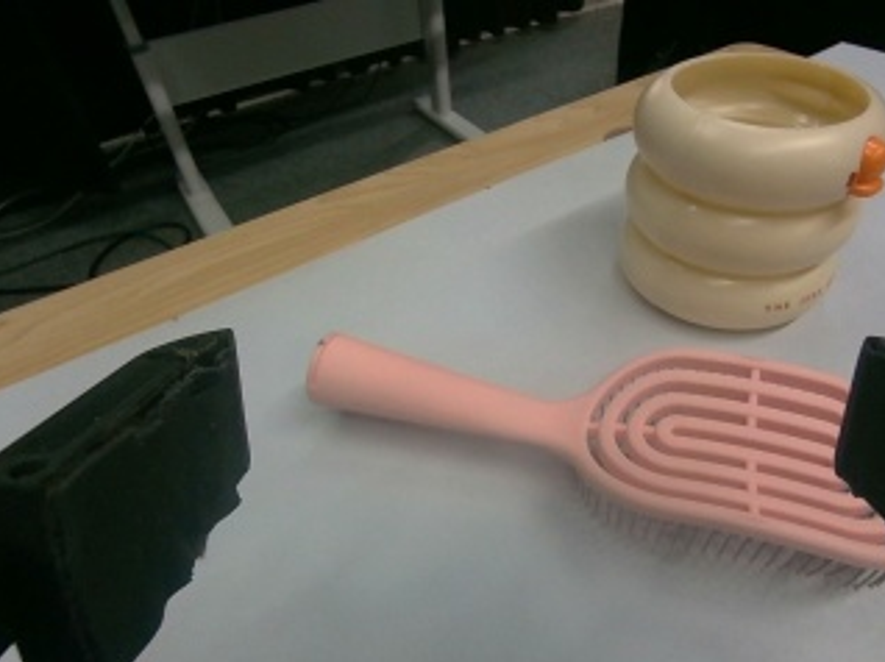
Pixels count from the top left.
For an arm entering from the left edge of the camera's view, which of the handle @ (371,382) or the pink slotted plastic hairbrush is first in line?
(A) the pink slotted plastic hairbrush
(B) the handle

B

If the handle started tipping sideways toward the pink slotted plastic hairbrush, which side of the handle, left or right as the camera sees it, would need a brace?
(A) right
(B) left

A

